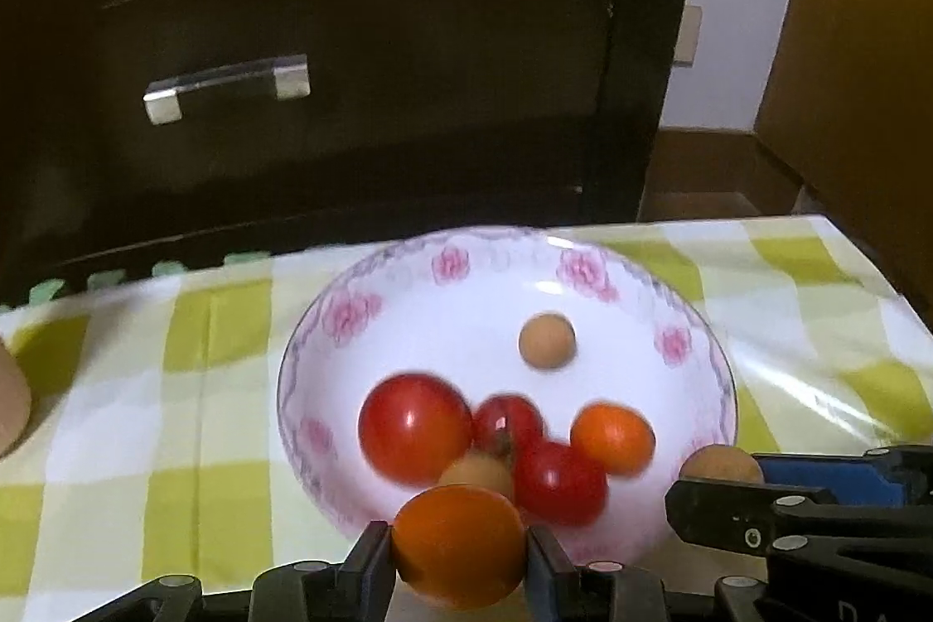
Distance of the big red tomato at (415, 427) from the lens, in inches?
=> 8.6 in
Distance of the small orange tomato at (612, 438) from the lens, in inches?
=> 8.8 in
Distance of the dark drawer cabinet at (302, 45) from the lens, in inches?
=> 11.5 in
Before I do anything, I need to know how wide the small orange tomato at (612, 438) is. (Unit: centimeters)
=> 3.3 cm
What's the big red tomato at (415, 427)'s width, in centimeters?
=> 4.2 cm
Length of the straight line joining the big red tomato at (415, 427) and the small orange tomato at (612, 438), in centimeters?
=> 7.2 cm
